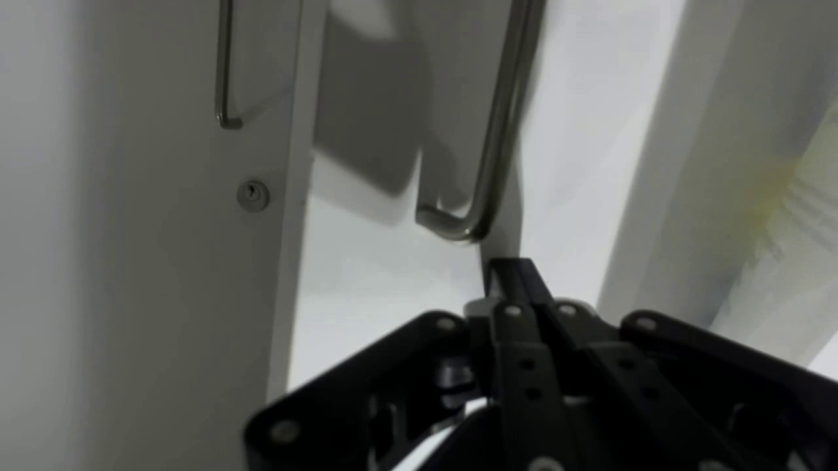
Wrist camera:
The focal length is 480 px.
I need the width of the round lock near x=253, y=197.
2.5 cm

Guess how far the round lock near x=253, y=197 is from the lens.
36.5 cm

